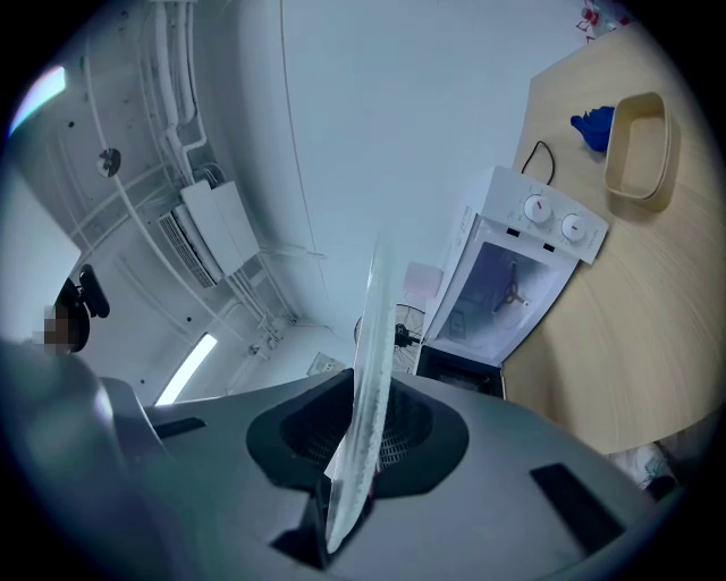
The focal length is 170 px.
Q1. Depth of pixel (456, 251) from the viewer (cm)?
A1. It's 34.9 cm away.

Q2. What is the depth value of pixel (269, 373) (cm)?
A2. Estimated at 262.3 cm.

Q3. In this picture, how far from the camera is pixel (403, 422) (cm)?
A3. Around 7.4 cm.

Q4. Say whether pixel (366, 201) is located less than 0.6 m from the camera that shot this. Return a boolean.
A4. False

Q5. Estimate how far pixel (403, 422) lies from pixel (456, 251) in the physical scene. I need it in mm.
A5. 367 mm or so.

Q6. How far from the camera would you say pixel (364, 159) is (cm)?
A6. It's 91.7 cm away.

